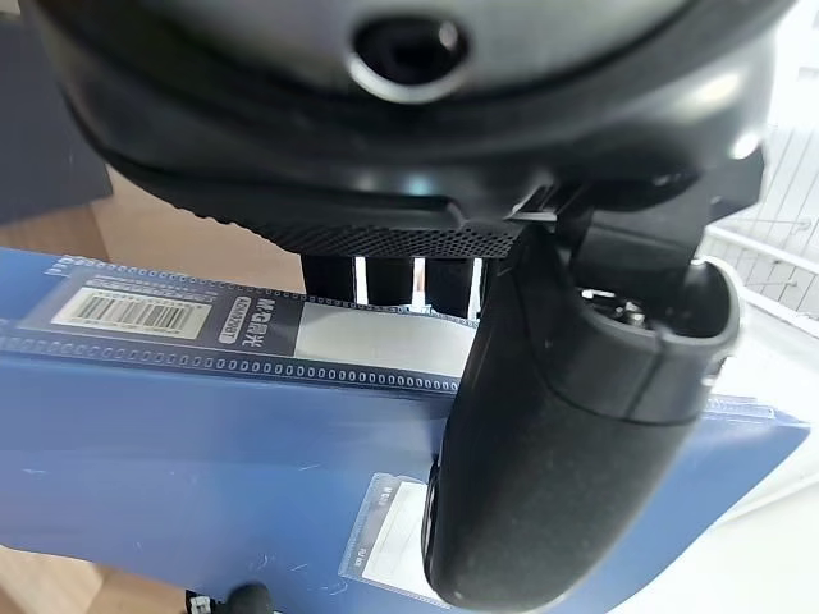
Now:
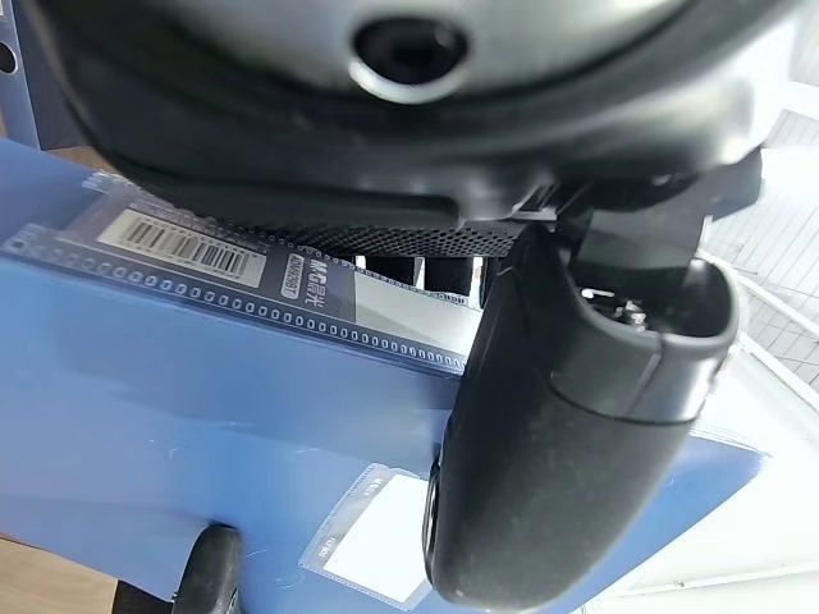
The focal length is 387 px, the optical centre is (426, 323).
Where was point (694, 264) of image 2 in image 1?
on the gripper
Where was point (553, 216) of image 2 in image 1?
on the gripper
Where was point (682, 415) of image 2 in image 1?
on the gripper
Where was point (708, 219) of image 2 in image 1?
on the gripper
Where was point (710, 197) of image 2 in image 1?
on the gripper
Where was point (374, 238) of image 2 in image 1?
on the gripper
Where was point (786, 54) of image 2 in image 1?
on the gripper
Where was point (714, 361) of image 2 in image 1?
on the gripper
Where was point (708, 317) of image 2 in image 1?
on the gripper
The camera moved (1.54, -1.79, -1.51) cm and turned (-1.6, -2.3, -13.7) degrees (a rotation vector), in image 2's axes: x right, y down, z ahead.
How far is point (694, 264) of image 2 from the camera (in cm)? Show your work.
Same point in image 1: it moves with the camera, so can't triangulate
Depth by eye ≈ 6.8 cm
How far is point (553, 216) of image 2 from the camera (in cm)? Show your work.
Same point in image 1: it moves with the camera, so can't triangulate
Depth by eye ≈ 6.9 cm
